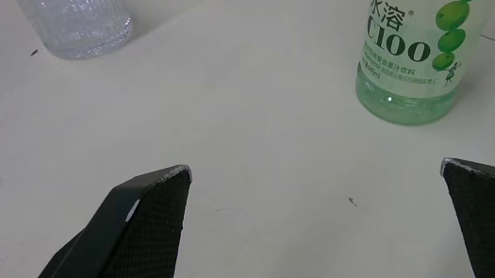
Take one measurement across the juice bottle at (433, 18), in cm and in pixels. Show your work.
Real size: about 5.7 cm
Opposite edges: (369, 8), (482, 27)
Size in the image = sqrt((482 - 369)^2 + (27 - 8)^2) = 115 px
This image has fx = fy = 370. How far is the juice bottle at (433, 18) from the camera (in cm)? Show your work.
Depth = focal length * real size / size in the image = 370 * 5.7 / 115 = 18.3 cm
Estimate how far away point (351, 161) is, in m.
0.206
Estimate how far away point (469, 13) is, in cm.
17.3
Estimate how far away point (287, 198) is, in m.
0.191
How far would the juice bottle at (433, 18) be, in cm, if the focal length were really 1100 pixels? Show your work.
Depth = focal length * real size / size in the image = 1100 * 5.7 / 115 = 54.5 cm
